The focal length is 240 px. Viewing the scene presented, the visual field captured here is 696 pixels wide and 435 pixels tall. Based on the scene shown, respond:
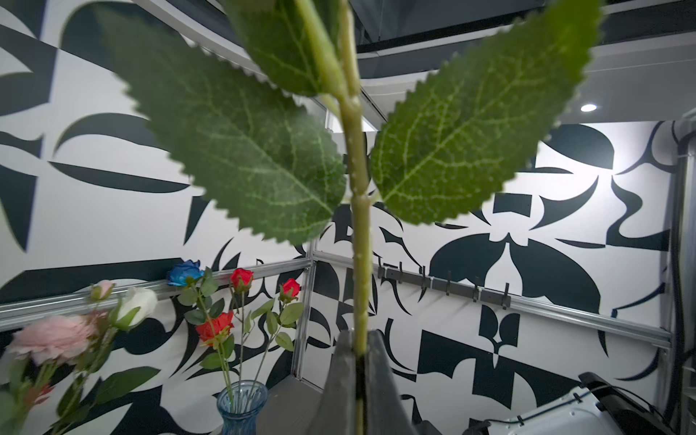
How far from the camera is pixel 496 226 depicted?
0.738 meters

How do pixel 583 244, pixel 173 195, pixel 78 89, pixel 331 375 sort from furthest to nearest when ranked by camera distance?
1. pixel 583 244
2. pixel 173 195
3. pixel 78 89
4. pixel 331 375

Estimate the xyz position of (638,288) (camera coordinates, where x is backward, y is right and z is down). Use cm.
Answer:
(-59.1, 68.6, 18.4)

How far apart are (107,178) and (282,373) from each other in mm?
834

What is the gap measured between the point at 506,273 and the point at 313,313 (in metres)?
0.720

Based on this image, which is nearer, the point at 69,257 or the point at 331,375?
the point at 331,375

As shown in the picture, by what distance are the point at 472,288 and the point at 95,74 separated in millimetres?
978

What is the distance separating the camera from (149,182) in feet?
1.698

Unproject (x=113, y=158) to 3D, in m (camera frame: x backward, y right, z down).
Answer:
(-0.464, -0.466, -0.088)

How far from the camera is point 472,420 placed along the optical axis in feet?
2.368

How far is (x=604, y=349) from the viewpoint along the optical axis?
610 millimetres

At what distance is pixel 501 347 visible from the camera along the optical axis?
2.313ft

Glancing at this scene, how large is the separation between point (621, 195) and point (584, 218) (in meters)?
0.092

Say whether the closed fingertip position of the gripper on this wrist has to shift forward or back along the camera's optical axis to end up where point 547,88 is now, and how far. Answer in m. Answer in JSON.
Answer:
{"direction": "back", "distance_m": 0.040}

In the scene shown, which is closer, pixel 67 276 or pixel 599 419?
pixel 599 419

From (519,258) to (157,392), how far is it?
3.246ft

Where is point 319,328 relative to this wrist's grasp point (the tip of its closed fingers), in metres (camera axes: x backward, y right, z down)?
(-0.892, -0.151, 0.407)

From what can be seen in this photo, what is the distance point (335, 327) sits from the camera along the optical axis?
3.125 feet

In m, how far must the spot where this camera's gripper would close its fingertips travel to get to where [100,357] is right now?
0.490

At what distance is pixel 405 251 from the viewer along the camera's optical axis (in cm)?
85.4

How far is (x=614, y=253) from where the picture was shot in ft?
2.018

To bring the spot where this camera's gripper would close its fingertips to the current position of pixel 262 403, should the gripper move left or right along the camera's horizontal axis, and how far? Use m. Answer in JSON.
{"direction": "left", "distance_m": 0.200}

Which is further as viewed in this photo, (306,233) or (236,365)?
(236,365)

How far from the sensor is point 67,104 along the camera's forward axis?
40.9 cm

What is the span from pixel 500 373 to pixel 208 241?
88.5 cm

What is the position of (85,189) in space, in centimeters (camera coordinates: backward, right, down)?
(-43.7, -48.8, -3.0)

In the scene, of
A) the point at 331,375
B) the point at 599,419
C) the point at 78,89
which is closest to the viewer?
the point at 331,375
